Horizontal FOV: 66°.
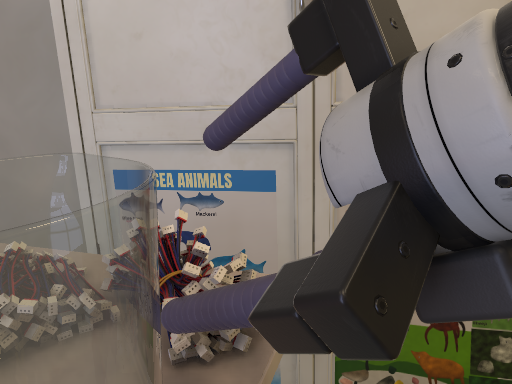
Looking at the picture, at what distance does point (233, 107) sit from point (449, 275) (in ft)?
0.448

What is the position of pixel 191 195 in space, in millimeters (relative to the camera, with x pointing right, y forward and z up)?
(-135, 824, -7)

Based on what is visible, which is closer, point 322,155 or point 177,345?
point 322,155

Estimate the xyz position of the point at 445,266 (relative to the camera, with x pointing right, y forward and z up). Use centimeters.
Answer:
(6.1, 12.7, -2.4)

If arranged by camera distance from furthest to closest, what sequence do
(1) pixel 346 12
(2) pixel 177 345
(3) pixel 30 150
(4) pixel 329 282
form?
1. (3) pixel 30 150
2. (2) pixel 177 345
3. (1) pixel 346 12
4. (4) pixel 329 282

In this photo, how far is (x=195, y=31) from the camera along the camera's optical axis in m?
0.739

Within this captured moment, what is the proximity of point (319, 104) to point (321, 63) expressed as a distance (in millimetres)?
570

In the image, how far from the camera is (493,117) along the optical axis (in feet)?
0.311

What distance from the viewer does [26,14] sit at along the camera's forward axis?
4.454 feet

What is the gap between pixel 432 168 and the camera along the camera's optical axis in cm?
10.9

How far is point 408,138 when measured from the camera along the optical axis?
11.1cm

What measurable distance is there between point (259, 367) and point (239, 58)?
60.5 centimetres

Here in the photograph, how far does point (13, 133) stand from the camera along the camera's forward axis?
58.49 inches

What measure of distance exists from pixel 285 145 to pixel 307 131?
0.051m

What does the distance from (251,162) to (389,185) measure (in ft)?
2.194

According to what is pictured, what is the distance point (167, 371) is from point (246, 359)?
0.051 m

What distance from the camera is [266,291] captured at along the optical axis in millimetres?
124

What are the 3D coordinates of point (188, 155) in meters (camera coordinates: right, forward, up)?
(-0.138, 0.804, 0.074)

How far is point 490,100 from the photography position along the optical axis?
0.095 m

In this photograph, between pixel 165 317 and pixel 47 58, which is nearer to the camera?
pixel 165 317

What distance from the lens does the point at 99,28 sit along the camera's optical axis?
0.775 m

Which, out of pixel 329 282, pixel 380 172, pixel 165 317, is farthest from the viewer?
pixel 165 317

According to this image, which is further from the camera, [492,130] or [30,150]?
[30,150]
